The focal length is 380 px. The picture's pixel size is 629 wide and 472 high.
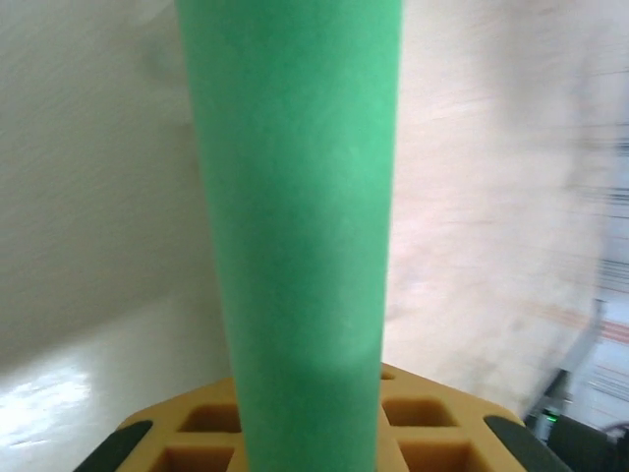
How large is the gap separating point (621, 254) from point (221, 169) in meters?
0.735

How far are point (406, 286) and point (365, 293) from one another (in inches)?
6.79

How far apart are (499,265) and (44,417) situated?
0.295m

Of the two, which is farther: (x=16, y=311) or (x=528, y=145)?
(x=528, y=145)

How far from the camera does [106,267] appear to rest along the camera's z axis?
0.345 ft

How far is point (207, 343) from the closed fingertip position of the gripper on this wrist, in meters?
0.052

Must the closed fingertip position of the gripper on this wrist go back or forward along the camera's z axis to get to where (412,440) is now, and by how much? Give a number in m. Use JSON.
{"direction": "back", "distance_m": 0.035}

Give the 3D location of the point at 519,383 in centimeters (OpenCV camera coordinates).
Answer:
(21.2, 15.1, 38.4)

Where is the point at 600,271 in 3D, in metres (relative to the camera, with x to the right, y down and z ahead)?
(0.444, 0.059, 0.580)

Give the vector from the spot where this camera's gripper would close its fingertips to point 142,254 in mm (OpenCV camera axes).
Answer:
(-50, -28, 17)

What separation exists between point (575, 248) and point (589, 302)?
6.48 inches

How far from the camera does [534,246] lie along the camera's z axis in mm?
347

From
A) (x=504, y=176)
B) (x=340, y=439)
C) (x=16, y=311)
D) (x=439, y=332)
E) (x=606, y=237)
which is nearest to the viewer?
(x=340, y=439)

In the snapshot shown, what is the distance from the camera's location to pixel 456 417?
6.3cm

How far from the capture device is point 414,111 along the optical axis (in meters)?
0.190

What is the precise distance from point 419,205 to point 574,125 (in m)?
0.276

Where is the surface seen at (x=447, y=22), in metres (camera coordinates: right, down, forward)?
(0.071, -0.110, 0.198)

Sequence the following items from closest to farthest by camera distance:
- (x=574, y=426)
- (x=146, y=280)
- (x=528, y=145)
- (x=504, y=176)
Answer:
1. (x=146, y=280)
2. (x=504, y=176)
3. (x=528, y=145)
4. (x=574, y=426)

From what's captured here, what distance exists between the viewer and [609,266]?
0.602 metres

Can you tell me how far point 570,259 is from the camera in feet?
1.454

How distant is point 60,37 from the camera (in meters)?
0.090

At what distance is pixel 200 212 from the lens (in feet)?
0.398

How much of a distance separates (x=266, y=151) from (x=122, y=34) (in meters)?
0.086

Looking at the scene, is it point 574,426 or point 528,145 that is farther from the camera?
point 574,426

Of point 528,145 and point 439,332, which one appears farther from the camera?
point 528,145

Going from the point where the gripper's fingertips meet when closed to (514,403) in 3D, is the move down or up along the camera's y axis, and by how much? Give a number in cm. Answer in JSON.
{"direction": "down", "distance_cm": 13.8}

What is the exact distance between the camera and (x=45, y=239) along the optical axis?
3.73 inches
